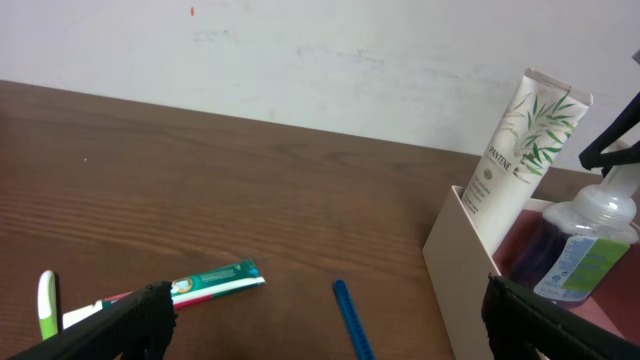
how far to the bottle @ (585,235) from the fingertips
Answer:
It's 0.286 m.
What direction, left or right, puts the gripper in line with the tube @ (547,108)?
Answer:
Should be right.
In the wrist image, what vertical offset does the tube @ (547,108) have from the end effector's pointing axis?
Answer:
Estimate: 0.016 m up.
How far should I advance the hand so its fingertips are level with the tube @ (547,108)?
Answer:
That'd be 0.164 m.
